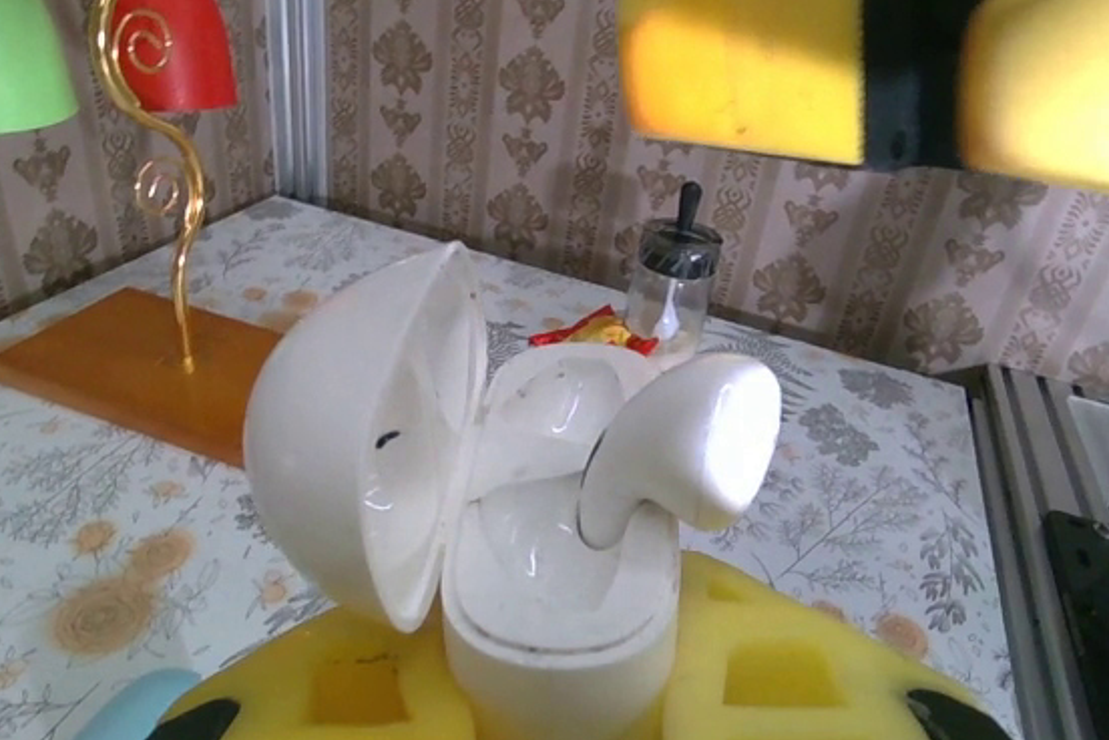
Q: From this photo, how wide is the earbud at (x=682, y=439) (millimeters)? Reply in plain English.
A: 17 mm or so.
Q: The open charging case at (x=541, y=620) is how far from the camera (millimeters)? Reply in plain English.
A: That's 60 mm.
